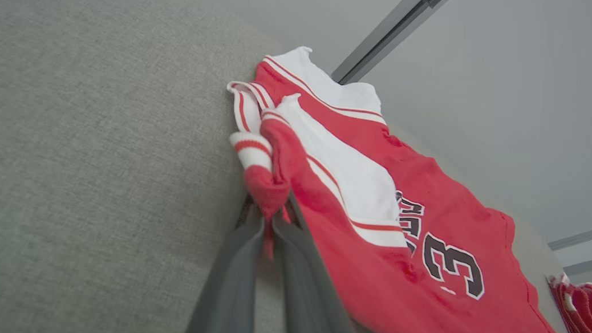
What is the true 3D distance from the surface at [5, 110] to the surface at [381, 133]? 31.1 cm
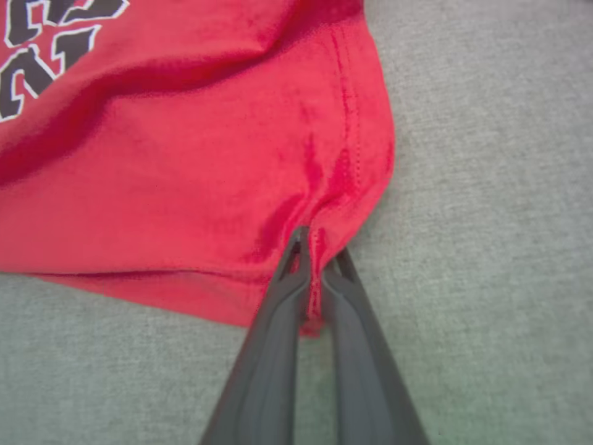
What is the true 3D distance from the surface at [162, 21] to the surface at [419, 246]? 15.9 cm
